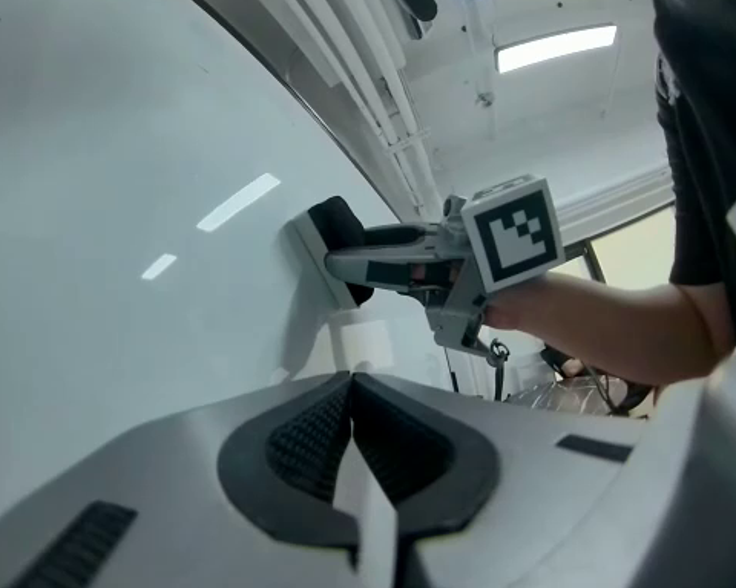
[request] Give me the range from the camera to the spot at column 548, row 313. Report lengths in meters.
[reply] Somewhere near 0.184 m.
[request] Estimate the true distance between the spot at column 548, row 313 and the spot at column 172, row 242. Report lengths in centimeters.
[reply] About 28.9 cm, straight-line.
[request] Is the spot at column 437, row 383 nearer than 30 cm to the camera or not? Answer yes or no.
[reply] no
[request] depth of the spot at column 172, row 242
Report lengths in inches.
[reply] Looks like 4.1 in.
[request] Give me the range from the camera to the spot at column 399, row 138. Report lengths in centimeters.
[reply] The camera is 161.3 cm from the spot at column 399, row 138.
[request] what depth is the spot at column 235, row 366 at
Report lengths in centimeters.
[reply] 12.9 cm from the camera.
